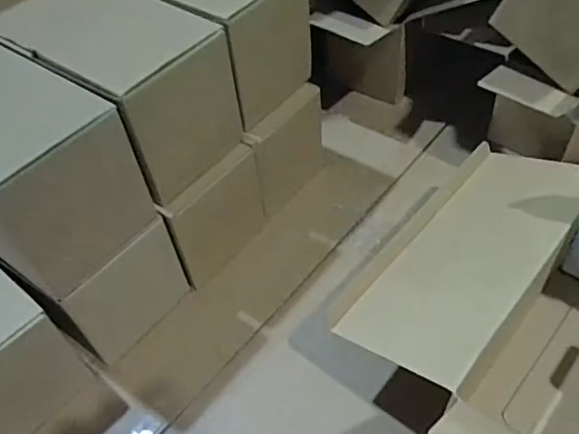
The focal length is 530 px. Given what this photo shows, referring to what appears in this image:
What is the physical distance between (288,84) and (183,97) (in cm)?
12.3

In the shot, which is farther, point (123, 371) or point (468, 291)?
point (123, 371)

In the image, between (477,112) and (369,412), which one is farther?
(477,112)

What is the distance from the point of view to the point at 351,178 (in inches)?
20.83

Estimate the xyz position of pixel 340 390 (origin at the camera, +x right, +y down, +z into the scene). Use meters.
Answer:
(0.039, 0.130, 0.383)

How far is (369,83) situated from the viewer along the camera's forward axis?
0.602 meters

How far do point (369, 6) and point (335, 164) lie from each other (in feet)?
0.492

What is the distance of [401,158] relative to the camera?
0.541 m

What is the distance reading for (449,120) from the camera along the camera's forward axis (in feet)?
1.860

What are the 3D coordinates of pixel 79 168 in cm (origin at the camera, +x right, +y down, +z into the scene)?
(-12.3, -2.8, 31.6)

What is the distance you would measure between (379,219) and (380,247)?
0.129 ft

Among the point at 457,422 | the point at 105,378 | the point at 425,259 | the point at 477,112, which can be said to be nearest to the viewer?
the point at 457,422

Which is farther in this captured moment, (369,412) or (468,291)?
(369,412)

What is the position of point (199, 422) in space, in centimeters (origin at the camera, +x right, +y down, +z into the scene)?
(-6.5, 15.1, 37.6)

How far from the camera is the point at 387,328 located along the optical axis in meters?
0.323

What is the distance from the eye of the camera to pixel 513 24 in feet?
1.404

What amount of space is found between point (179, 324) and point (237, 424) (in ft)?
0.326

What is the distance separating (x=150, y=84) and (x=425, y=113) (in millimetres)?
338

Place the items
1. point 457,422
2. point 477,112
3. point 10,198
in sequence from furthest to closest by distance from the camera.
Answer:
point 477,112 → point 10,198 → point 457,422

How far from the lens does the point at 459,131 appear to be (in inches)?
21.97

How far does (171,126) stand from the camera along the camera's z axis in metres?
0.361

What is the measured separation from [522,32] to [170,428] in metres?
0.407

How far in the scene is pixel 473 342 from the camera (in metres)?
0.296
